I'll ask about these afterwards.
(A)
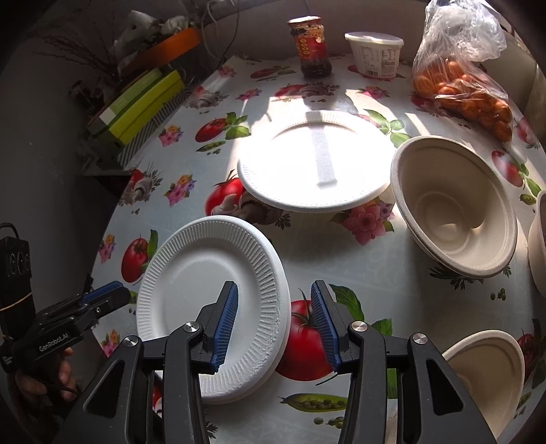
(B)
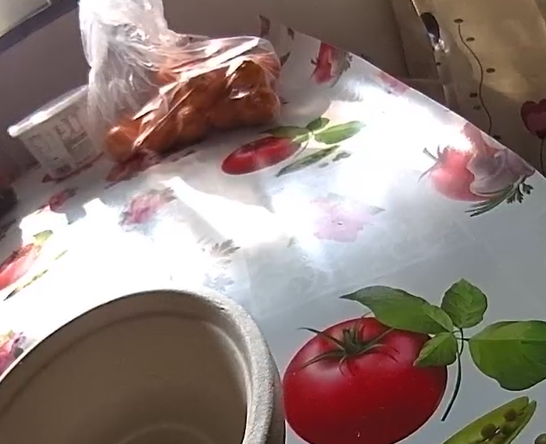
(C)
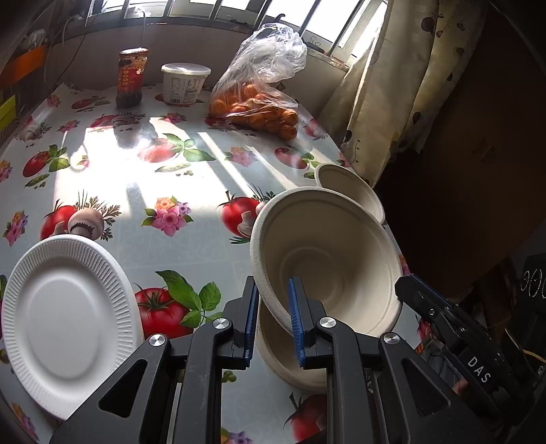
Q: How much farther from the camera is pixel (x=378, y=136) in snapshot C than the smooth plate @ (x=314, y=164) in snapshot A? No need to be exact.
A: 28 centimetres.
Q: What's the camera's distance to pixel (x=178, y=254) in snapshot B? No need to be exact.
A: 31 centimetres.
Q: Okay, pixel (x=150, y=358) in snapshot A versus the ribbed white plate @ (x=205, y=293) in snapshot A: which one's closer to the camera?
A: Pixel (x=150, y=358) in snapshot A.
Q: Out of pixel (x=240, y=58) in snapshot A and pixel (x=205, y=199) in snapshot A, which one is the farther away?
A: Pixel (x=240, y=58) in snapshot A.
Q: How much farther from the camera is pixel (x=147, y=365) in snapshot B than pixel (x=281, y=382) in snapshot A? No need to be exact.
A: 4 centimetres.
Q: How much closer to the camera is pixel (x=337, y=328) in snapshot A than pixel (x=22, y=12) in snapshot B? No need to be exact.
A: 62 centimetres.
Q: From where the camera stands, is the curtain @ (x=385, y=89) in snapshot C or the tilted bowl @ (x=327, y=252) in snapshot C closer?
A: The tilted bowl.
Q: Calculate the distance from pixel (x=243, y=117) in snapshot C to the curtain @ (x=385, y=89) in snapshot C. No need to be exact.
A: 41 centimetres.
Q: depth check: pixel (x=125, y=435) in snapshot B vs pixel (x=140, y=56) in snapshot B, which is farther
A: Pixel (x=140, y=56) in snapshot B.
